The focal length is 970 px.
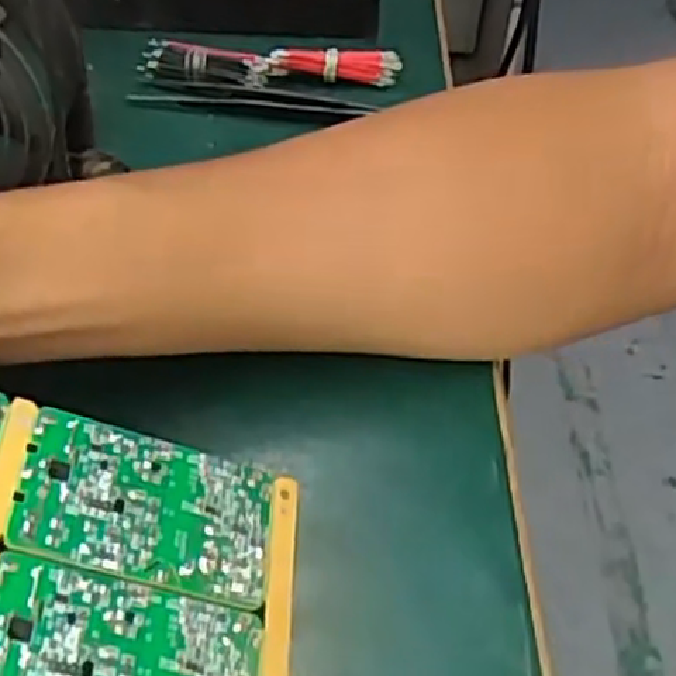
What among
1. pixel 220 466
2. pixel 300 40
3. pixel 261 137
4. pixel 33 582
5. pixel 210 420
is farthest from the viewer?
pixel 300 40

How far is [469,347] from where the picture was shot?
0.30m

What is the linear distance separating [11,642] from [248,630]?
0.05 metres

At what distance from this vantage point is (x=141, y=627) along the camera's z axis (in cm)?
21.9

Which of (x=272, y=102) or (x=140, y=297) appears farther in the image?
(x=272, y=102)

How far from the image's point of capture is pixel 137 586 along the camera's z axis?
0.731ft

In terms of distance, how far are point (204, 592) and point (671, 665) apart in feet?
3.17

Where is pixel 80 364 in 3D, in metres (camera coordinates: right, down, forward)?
(-0.072, 0.007, 0.269)

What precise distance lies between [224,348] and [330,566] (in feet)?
0.22

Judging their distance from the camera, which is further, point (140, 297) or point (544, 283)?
point (544, 283)

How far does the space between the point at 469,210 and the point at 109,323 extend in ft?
0.36

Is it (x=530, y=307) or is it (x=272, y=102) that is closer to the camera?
(x=530, y=307)

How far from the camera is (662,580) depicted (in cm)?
116.2

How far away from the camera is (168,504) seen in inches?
9.37

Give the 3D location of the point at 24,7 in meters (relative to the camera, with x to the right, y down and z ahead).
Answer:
(-0.086, -0.091, 0.254)

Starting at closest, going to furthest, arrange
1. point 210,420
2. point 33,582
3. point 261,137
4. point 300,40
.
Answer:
point 33,582, point 210,420, point 261,137, point 300,40

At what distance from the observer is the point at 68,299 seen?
0.25 meters

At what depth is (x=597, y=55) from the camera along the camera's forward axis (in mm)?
1934

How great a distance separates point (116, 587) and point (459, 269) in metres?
0.13

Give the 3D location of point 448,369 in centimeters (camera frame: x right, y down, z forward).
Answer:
(3.4, 0.9, 30.5)

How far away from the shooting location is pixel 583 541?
1.18 metres

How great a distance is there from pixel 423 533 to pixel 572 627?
34.79 inches

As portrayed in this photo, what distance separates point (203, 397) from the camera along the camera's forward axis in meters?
0.28
